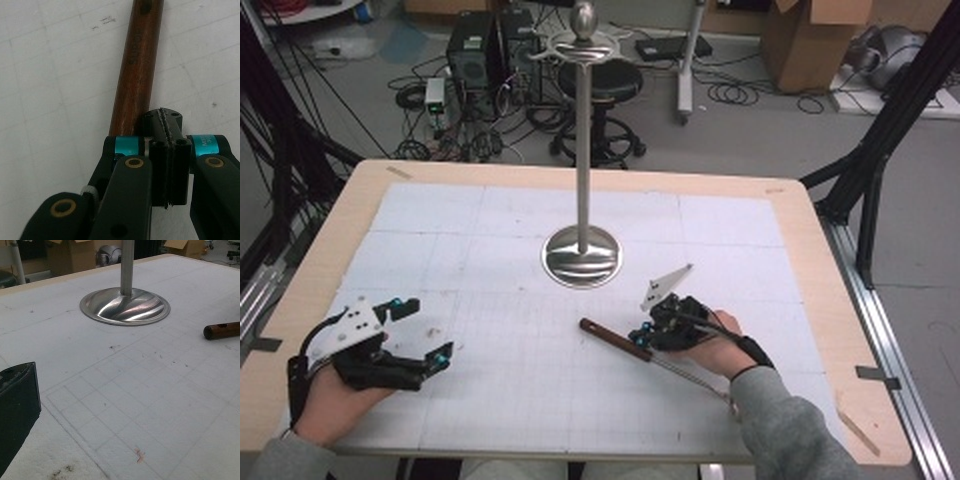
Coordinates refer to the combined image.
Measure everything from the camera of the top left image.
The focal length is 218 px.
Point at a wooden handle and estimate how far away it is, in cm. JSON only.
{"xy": [136, 70], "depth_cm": 9.4}
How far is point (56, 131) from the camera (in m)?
0.117
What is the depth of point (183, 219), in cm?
9.9
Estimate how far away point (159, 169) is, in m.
0.075
